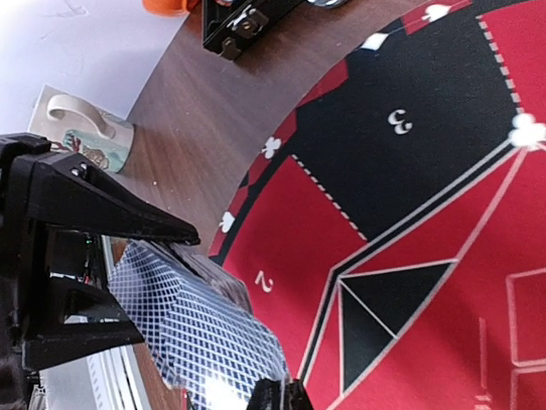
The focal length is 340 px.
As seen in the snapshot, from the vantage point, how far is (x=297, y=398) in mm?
77

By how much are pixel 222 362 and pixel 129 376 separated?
0.833ft

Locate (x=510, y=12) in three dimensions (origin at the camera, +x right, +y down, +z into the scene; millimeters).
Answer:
(117, -96, 123)

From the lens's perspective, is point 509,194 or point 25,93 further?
point 25,93

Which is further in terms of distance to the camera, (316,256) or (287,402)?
(316,256)

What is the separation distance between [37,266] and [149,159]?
240 millimetres

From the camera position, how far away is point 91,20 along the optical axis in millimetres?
412

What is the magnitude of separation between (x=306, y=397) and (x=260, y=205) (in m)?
0.147

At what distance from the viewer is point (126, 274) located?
15.6cm

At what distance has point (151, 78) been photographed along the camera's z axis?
0.441 m

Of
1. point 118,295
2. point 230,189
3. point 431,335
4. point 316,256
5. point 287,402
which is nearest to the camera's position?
point 287,402

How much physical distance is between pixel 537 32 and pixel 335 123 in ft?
0.396

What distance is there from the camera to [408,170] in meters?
0.151

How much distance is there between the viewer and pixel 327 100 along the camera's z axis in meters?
0.196

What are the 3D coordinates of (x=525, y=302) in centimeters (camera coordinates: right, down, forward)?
(9.5, 3.6, 10.1)

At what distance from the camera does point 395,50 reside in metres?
0.169

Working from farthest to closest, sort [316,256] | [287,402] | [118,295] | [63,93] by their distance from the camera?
[63,93]
[316,256]
[118,295]
[287,402]

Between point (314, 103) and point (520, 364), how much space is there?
0.176 metres

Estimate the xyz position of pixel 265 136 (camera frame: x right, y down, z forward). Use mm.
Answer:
(-5, -47, 232)

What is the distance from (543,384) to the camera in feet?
0.284

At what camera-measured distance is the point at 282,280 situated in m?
0.189

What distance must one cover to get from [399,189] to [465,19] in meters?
0.099
